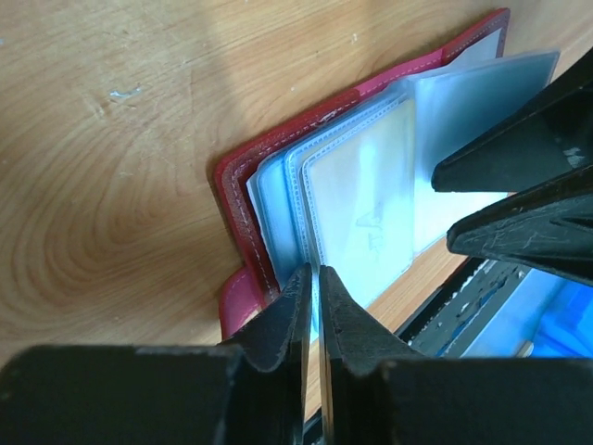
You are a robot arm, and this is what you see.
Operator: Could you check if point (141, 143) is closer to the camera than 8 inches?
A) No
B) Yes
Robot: B) Yes
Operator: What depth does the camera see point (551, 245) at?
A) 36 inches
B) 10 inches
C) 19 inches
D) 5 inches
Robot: D) 5 inches
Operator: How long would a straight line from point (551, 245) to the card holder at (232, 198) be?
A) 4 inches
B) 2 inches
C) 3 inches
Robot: A) 4 inches
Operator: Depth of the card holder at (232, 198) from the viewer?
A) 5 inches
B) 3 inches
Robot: A) 5 inches
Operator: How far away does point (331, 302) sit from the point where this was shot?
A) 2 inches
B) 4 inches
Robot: B) 4 inches
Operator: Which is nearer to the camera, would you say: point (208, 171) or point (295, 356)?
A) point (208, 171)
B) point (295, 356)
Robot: B) point (295, 356)
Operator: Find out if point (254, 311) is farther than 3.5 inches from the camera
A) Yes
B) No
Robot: A) Yes
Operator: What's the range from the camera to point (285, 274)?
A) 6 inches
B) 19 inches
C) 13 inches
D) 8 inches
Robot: A) 6 inches
